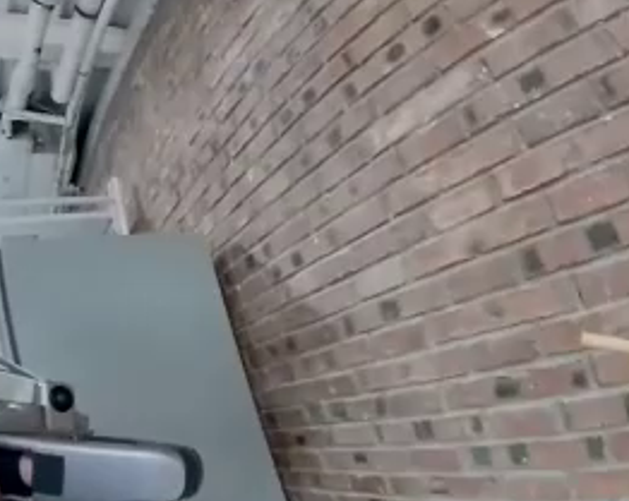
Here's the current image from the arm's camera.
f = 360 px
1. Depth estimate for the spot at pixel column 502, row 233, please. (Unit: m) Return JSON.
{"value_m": 0.516}
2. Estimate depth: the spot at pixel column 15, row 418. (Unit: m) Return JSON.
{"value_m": 0.152}
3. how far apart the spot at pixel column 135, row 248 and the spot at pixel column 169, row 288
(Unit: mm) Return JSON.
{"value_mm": 125}
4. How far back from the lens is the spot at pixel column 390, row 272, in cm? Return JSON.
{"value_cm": 65.4}
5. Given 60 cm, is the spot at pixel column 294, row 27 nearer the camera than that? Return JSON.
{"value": false}
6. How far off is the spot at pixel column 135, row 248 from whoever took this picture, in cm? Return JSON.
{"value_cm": 81.1}
